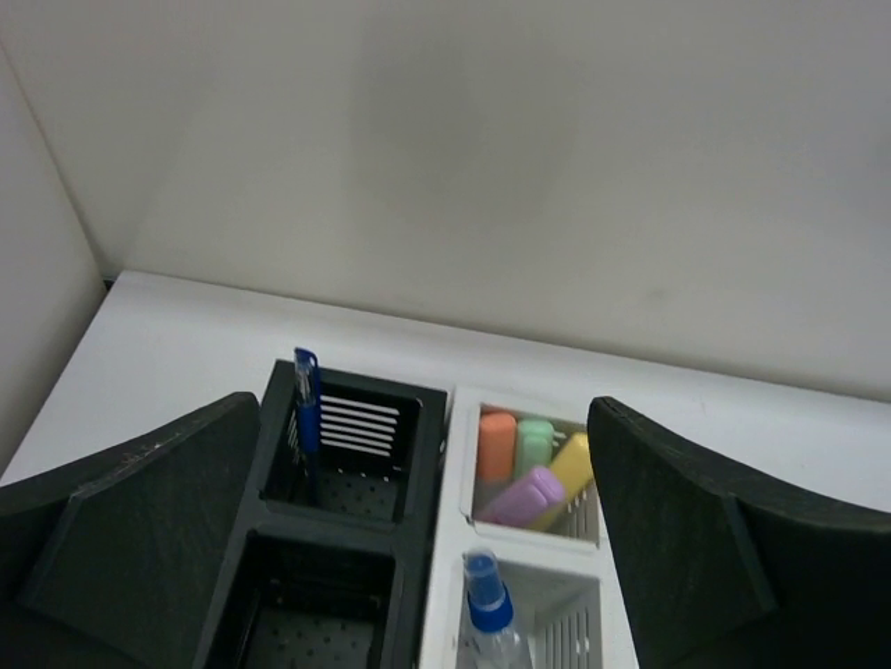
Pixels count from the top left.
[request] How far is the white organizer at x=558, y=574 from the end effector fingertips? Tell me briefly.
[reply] My estimate: 7.4 inches.
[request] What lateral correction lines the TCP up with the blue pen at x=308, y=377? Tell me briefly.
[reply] Around 2.8 inches to the left.
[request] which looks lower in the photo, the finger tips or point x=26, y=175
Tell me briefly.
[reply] In the photo, the finger tips appear lower than point x=26, y=175.
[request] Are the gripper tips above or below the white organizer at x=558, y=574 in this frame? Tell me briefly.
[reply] In the frame, the gripper tips are above the white organizer at x=558, y=574.
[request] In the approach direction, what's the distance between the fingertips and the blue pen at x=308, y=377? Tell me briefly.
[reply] Approx. 4.1 inches.
